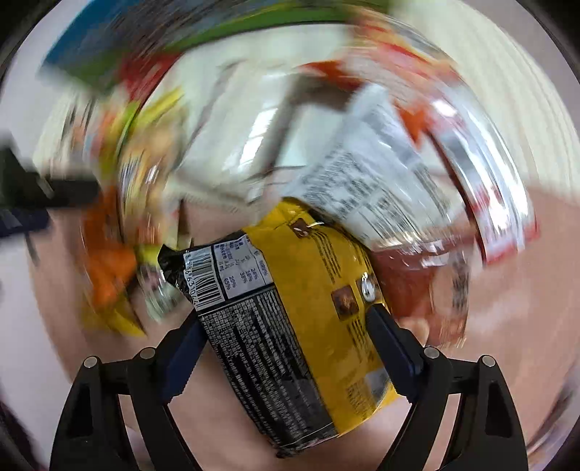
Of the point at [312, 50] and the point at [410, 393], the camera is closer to the point at [410, 393].
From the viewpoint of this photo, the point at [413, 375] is 0.067 m away.
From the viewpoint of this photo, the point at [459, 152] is 0.134 m away.
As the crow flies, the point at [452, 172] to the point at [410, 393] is 0.164 m.
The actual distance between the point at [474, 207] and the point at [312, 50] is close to 0.190 m.
